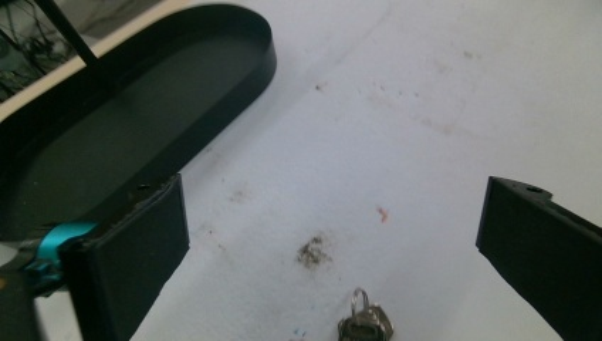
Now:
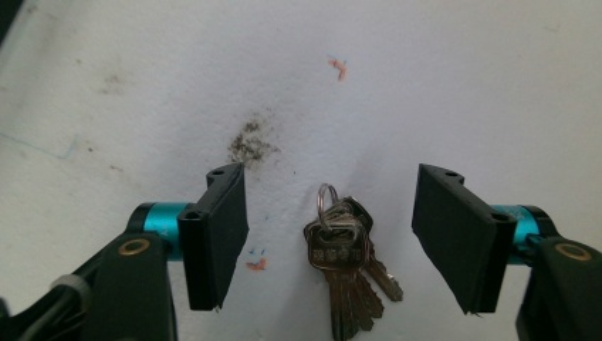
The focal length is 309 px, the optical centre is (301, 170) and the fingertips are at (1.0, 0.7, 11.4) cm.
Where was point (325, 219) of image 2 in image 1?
[356, 316]
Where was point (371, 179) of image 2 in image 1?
[396, 297]
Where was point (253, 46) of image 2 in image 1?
[329, 190]
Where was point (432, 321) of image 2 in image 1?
out of view
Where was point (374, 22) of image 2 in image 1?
[411, 190]
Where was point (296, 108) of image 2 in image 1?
[349, 234]
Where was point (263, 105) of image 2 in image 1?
[327, 228]
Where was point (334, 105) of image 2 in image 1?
[376, 238]
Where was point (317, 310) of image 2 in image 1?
out of view
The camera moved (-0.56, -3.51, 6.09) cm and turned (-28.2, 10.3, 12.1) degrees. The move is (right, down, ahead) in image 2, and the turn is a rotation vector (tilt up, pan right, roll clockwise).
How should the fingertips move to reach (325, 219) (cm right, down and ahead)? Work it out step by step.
Match in image 1: (356, 316)
Lens distortion: small
Without the rotation = (356, 316) rotated by (28.2, -10.3, -12.1) degrees = (308, 147)
Shift in y = 147 - 219 = -72 px
Pixels from centre = 147 - 170 = -23 px
Depth = (focal length × move down - pixels from centre × move ahead) / shift = (309 × (-3.51) - (-23) × 6.09) / (-72) = (-1084.59 - (-140.07)) / (-72) = -944.52 / (-72) = 13.1 cm
Right of the camera = (x - centre x) × depth / focal length = (325 - 301) × 13.1 / 309 = 1.0 cm
Down from the camera = (y - centre y) × depth / focal length = (219 - 170) × 13.1 / 309 = 2.1 cm
Offset = (right, down, depth) - fingertips = (1.0, 2.1, 13.1) - (1.0, 0.7, 11.4) = (0.0, 1.4, 1.7) cm
Is that point where the fingertips would close? no
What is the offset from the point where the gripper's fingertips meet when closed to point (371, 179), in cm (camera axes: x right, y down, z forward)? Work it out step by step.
Match in image 1: (396, 297)
Lens distortion: small
Without the rotation = (396, 297) rotated by (28.2, -10.3, -12.1) degrees = (340, 123)
Shift in y = 123 - 179 = -56 px
Pixels from centre = 123 - 170 = -47 px
Depth = (focal length × move down - pixels from centre × move ahead) / shift = (309 × (-3.51) - (-47) × 6.09) / (-56) = (-1084.59 - (-286.23)) / (-56) = -798.36 / (-56) = 14.3 cm
Right of the camera = (x - centre x) × depth / focal length = (371 - 301) × 14.3 / 309 = 3.2 cm
Down from the camera = (y - centre y) × depth / focal length = (179 - 170) × 14.3 / 309 = 0.4 cm
Offset = (right, down, depth) - fingertips = (3.2, 0.4, 14.3) - (1.0, 0.7, 11.4) = (2.2, -0.3, 2.9) cm
Is that point where the fingertips would close? no
